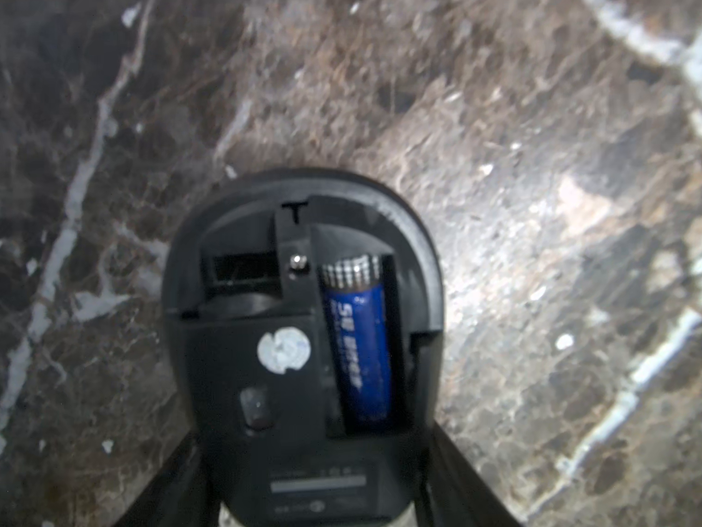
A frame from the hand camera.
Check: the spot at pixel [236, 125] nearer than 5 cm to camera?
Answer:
no
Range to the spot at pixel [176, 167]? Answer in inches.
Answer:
3.2 in
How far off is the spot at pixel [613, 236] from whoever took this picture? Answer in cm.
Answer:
9.2 cm
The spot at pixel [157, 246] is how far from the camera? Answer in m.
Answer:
0.087 m
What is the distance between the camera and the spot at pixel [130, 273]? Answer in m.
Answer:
0.088 m
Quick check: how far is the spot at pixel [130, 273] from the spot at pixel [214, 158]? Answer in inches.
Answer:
1.7 in
